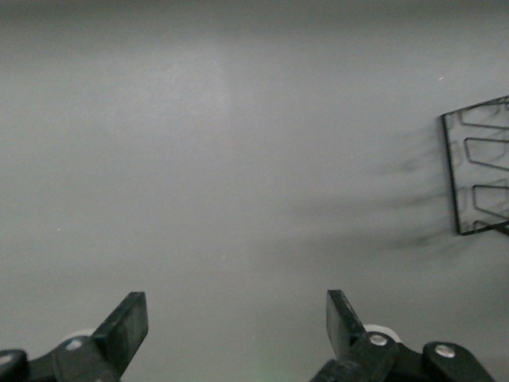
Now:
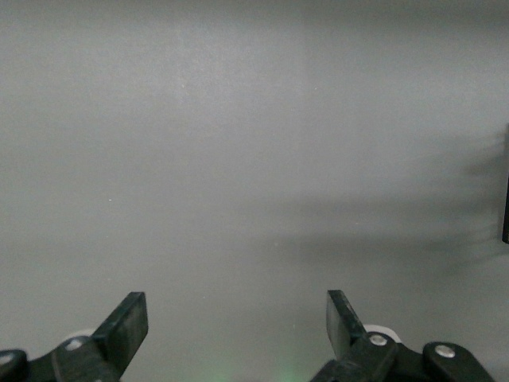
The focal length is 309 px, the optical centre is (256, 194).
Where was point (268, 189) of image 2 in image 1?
[213, 207]
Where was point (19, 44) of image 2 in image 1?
out of view
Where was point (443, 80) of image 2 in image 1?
[367, 80]
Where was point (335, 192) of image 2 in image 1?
[278, 203]
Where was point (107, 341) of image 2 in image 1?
on the gripper
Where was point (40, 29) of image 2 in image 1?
out of view
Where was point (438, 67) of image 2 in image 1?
[360, 68]
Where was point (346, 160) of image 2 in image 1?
[284, 170]
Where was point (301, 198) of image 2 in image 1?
[247, 212]
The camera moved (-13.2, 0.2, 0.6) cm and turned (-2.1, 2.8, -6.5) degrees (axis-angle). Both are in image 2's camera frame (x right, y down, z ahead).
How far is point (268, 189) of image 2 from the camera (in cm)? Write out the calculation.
In image 1: (213, 207)
Lens distortion: small
With the camera's turn undone = (213, 207) rotated by (2.1, -2.8, 6.5) degrees = (197, 190)
Disparity in x = 197 - 268 = -71 px
Pixels from centre = 197 - 256 = -59 px
Depth = (focal length × move right - pixels from centre × move ahead) / disparity = (309 × (-13.2) - (-59) × 0.6) / (-71) = (-4078.8 - (-35.4)) / (-71) = -4043.4 / (-71) = 56.9 cm
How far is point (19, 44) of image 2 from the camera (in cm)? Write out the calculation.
In image 1: out of view, so can't triangulate
Depth ≈ 52.2 cm
